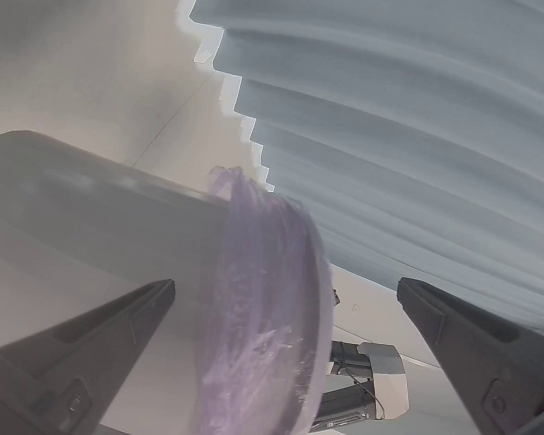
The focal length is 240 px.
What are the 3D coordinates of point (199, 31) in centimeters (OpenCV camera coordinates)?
(-21.0, -50.0, 52.5)

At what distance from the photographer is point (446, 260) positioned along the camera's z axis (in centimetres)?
105.4

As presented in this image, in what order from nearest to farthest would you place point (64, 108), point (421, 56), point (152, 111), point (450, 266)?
point (421, 56) < point (64, 108) < point (152, 111) < point (450, 266)

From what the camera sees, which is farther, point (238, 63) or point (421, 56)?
point (238, 63)

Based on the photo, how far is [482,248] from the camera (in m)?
0.787

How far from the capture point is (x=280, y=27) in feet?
1.175

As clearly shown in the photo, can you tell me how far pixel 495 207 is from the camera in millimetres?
533

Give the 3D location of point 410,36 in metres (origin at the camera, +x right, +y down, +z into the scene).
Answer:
(0.211, -0.262, 0.262)

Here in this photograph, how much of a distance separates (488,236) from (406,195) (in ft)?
1.200

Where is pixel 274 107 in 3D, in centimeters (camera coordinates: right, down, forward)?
(0.7, -30.6, 62.9)

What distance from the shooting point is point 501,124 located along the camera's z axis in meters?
0.340

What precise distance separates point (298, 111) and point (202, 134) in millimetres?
329

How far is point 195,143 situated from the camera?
74.4 centimetres

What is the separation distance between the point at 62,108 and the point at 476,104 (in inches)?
32.67

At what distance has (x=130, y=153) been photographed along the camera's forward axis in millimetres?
568

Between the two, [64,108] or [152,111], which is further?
[152,111]

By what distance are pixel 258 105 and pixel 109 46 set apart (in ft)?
1.377

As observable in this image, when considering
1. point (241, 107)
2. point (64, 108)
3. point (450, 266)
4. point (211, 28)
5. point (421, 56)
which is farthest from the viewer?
point (450, 266)

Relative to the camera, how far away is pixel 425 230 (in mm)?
908

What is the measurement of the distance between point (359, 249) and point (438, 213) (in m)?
0.858

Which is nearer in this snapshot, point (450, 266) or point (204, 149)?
point (204, 149)

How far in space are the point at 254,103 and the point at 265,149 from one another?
0.324m

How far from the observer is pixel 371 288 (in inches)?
96.77
